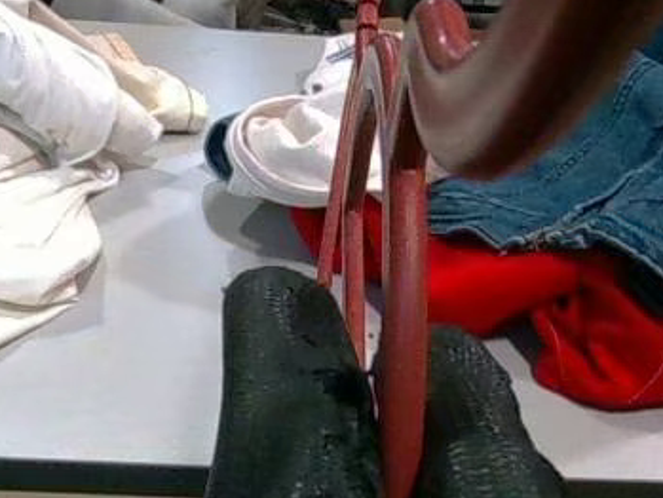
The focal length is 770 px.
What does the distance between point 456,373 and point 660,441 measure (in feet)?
0.849

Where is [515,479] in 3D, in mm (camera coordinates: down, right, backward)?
(19, 15, -62)

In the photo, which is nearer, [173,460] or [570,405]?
[173,460]

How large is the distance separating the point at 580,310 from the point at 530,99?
0.286 metres

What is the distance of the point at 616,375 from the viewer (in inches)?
12.24

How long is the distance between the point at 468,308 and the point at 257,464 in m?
0.286

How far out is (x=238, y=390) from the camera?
0.231 feet

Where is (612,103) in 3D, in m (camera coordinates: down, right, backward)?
(-0.077, 0.150, -0.418)

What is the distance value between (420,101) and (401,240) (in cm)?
1.4

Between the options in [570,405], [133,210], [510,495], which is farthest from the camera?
[133,210]

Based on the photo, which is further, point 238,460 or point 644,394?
point 644,394

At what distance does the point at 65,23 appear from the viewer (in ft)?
1.746

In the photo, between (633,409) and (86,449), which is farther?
(633,409)

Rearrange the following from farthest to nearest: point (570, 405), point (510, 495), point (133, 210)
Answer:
point (133, 210)
point (570, 405)
point (510, 495)

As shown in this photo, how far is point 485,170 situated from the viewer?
0.203 ft

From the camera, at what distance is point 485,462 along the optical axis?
64 millimetres

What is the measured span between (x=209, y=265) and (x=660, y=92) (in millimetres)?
245

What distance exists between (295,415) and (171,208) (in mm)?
399

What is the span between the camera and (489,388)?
7.6 centimetres

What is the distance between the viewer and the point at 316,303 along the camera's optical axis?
3.18 inches

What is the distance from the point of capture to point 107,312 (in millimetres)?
346

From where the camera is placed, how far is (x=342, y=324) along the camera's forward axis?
82mm

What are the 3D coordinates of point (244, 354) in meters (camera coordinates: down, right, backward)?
(0.010, -0.009, -0.074)
